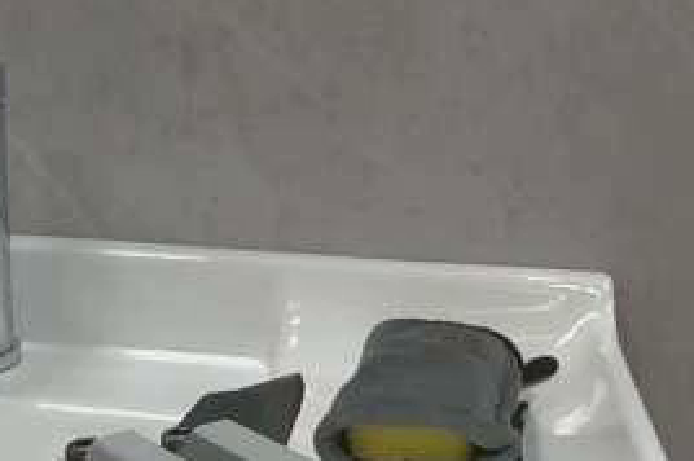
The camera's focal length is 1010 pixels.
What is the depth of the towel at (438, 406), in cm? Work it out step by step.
Physical size ≈ 9.8 cm
Edge pixels: (350, 377), (522, 434)
Size in the image = √((522 - 350)² + (434 - 377)²) = 181 px
Depth = focal length × physical size / size in the image = 1010 × 9.8 / 181 = 54.7 cm
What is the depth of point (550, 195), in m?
0.695
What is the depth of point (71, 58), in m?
0.681
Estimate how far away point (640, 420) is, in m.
0.513
